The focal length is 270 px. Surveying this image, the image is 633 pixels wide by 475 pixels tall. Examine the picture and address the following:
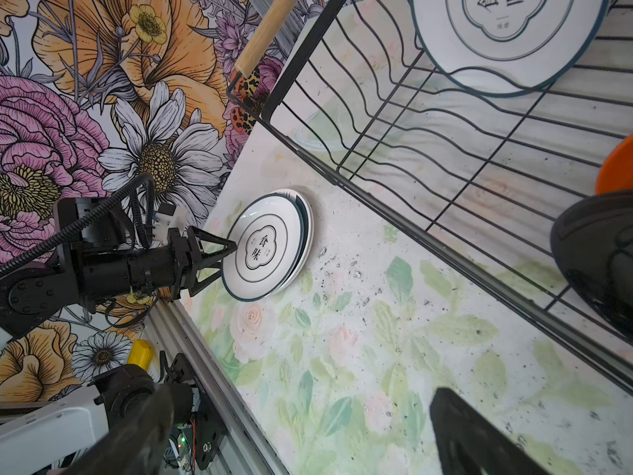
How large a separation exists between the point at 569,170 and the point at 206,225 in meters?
0.626

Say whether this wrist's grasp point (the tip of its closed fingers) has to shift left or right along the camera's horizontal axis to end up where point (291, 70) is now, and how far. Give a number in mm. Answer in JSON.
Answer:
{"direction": "left", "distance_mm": 24}

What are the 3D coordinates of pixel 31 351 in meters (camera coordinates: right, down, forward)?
(-0.604, 0.224, 0.516)

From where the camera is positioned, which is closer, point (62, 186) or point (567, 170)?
point (567, 170)

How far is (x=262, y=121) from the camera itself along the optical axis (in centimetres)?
31.6

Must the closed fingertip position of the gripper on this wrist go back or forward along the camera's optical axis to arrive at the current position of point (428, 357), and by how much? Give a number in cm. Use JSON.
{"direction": "forward", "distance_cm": 18.4}

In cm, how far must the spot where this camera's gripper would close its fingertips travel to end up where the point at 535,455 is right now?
23.9

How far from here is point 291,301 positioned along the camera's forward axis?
40.1 centimetres

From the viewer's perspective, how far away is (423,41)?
1.143ft

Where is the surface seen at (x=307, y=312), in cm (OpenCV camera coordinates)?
(-1.4, 10.3, 37.8)

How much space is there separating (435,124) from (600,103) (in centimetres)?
14.5

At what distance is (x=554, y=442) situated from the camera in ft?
0.683

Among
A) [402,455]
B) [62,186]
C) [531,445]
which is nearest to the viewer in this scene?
[531,445]

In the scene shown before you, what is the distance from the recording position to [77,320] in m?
0.559

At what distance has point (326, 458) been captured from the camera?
0.295 meters

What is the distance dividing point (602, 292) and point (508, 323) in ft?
0.275

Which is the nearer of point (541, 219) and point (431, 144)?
point (541, 219)

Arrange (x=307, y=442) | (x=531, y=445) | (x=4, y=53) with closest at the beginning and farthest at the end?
1. (x=531, y=445)
2. (x=307, y=442)
3. (x=4, y=53)

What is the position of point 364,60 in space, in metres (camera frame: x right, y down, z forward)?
(0.082, -0.289, 0.490)

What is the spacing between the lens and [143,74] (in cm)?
53.7

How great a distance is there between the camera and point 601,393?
0.674ft

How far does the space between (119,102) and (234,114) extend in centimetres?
24.8

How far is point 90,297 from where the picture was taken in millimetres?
318

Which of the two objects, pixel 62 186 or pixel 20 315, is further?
pixel 62 186

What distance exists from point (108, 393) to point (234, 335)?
7.20 inches

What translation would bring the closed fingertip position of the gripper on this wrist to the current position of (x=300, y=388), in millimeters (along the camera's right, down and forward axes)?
(-15, 133, 252)

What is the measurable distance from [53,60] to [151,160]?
0.201 metres
